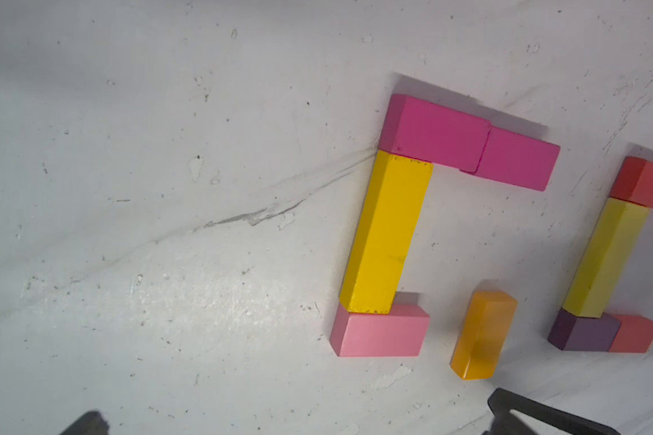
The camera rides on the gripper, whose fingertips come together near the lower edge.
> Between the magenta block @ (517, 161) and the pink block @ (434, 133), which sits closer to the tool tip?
The answer is the pink block.
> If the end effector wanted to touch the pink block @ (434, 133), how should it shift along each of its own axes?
Measured from the fingertips in the gripper frame, the pink block @ (434, 133) lies 7.0 cm to the right, 3.4 cm up and 13.8 cm forward.
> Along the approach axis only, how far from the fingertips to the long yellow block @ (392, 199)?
Looks like 12.9 cm.
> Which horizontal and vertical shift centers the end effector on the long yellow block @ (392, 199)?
The offset is 4.9 cm to the right and 0.2 cm up.
